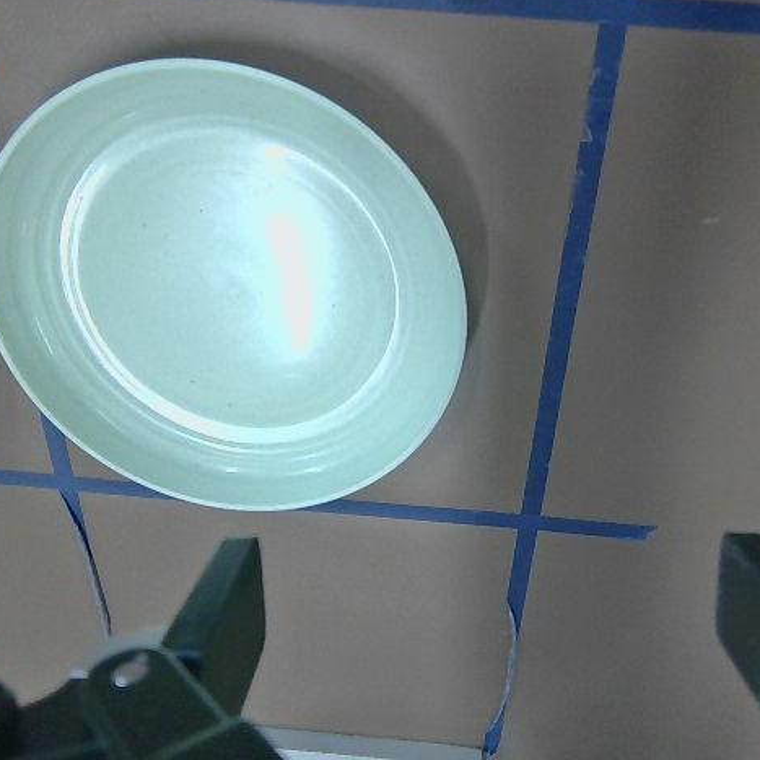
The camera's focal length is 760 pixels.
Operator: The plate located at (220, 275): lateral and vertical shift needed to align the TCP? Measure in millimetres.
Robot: Approximately 104 mm left and 43 mm up.
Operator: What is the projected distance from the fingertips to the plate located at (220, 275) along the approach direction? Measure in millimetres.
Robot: Something like 167 mm.
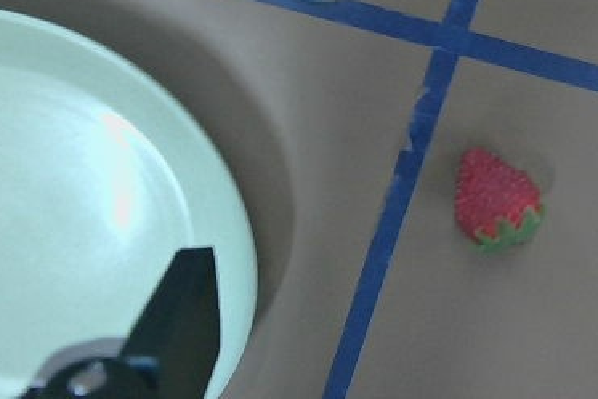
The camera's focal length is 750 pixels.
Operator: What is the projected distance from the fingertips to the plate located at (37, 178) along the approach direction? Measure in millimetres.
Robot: Something like 118 mm.
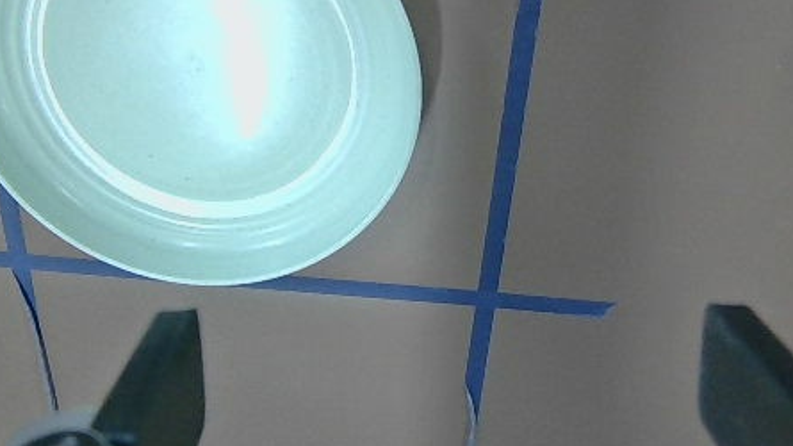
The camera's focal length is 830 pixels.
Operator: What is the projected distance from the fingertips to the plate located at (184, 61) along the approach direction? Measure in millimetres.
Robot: Something like 204 mm.
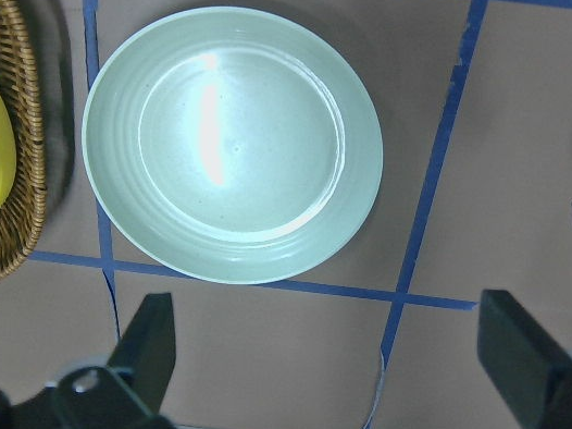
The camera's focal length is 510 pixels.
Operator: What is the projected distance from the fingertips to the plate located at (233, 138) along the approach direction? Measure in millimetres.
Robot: Something like 193 mm.
